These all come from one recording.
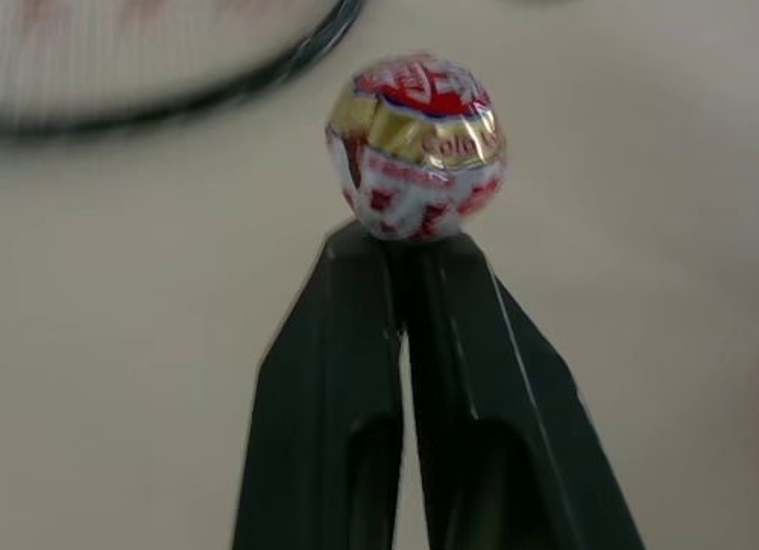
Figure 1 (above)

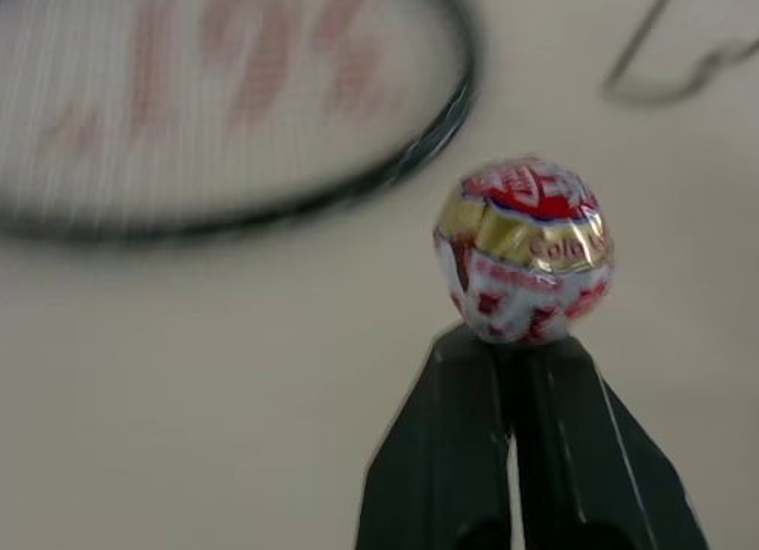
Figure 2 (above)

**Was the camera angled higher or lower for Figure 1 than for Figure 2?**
lower

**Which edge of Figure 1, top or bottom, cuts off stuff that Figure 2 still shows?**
top

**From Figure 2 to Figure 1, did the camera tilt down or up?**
down

